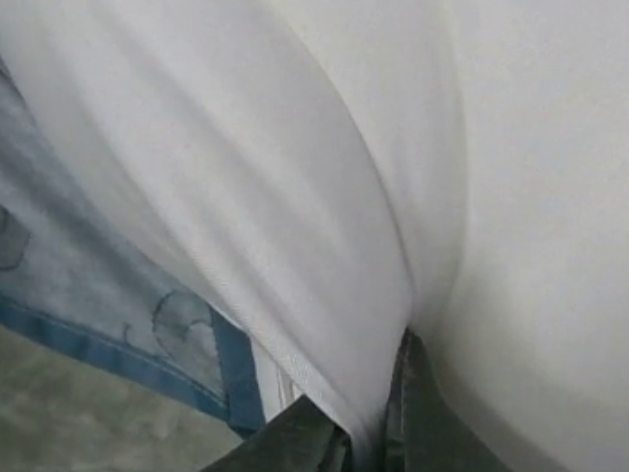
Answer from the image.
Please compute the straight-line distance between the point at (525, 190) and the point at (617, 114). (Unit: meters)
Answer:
It's about 0.030 m.
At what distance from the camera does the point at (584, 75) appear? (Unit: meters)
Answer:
0.170 m or so.
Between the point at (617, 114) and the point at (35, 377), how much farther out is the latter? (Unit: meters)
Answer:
By about 0.214 m.
